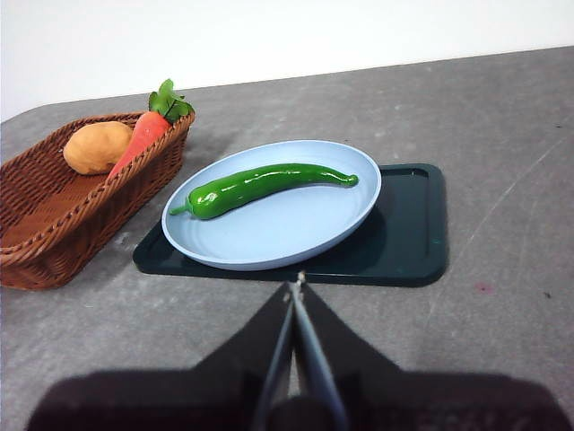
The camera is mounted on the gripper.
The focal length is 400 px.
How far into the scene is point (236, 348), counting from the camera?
From the lens, point (236, 348) is about 8.7 centimeters away.
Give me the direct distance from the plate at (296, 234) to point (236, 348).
The Euclidean distance from the plate at (296, 234) to point (236, 348) measures 26.2 centimeters.
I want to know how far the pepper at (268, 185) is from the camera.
The distance between the lens and the pepper at (268, 185) is 39.6 centimeters.
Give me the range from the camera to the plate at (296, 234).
Along the camera's viewing axis, the plate at (296, 234) is 34.8 centimeters out.
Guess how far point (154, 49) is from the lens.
The camera sees point (154, 49) at a depth of 78.7 centimeters.
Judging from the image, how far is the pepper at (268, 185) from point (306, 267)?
Taking depth into account, the pepper at (268, 185) and point (306, 267) are 11.3 centimeters apart.
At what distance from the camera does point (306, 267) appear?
The distance from the camera to point (306, 267) is 31.4 centimeters.
